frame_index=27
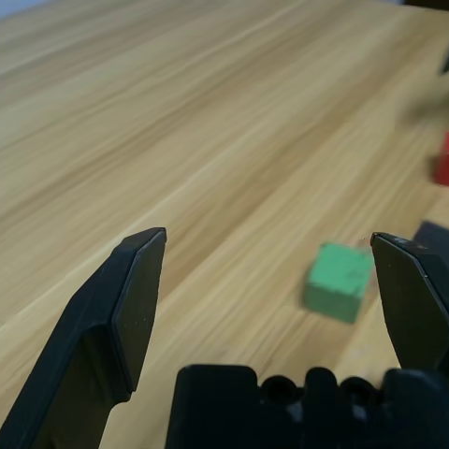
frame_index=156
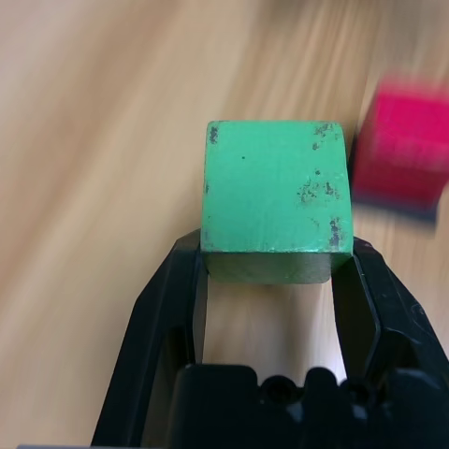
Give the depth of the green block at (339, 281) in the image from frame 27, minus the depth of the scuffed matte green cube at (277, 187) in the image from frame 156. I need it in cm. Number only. 15.6
